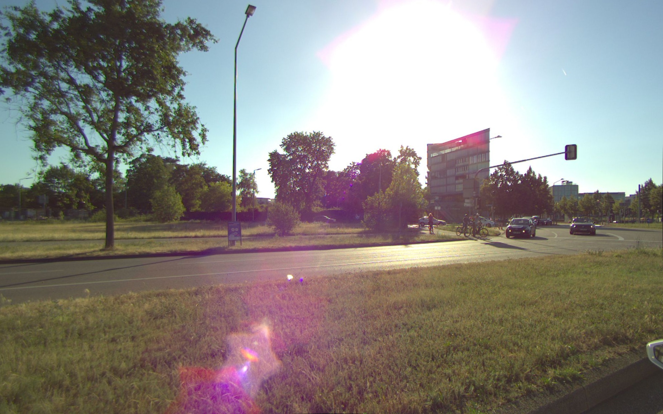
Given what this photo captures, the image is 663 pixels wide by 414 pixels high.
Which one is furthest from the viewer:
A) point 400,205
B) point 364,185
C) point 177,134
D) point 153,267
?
point 364,185

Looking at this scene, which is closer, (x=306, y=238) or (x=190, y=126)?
(x=190, y=126)

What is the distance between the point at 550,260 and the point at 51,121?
19053mm

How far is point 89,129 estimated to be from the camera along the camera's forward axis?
15265 millimetres

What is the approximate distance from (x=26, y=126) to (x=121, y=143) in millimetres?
3743

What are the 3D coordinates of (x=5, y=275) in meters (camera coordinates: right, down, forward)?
(-7.86, 1.52, 8.12)

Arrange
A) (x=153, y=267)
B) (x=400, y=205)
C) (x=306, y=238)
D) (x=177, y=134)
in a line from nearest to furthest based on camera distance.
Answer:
(x=153, y=267) → (x=177, y=134) → (x=306, y=238) → (x=400, y=205)

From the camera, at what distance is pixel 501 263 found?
852 centimetres

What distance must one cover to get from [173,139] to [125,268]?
923 cm

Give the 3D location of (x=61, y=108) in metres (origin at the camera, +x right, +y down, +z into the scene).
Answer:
(-10.87, -3.86, 13.55)

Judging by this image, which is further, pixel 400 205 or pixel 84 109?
pixel 400 205

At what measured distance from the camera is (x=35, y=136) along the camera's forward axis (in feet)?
43.7

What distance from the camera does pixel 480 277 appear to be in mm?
6637

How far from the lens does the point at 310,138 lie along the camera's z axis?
7283 centimetres

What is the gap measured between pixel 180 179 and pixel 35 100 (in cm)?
6483

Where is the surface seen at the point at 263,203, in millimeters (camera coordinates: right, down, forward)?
(-15748, -1232, 76129)

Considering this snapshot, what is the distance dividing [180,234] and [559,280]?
20.4 metres

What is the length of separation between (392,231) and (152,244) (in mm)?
16170

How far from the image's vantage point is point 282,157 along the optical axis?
74.6m

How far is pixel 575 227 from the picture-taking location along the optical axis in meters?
30.3

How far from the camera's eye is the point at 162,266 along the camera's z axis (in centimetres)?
1000

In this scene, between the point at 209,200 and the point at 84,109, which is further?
the point at 209,200

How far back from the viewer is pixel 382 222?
97.4 ft
